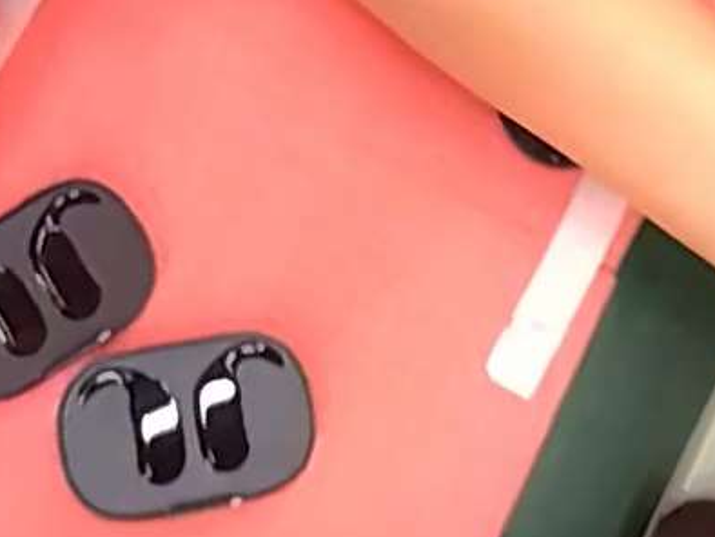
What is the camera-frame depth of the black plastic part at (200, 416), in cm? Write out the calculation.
Edge pixels: (59, 455), (312, 402)
True size parallel to the image plane ≈ 9.3 cm
Size in pixels = sqrt((312 - 59)^2 + (455 - 402)^2) = 258 px
Focal length ≈ 1040 px
Depth = focal length * true size / size in pixels = 1040 * 9.3 / 258 = 37.5 cm
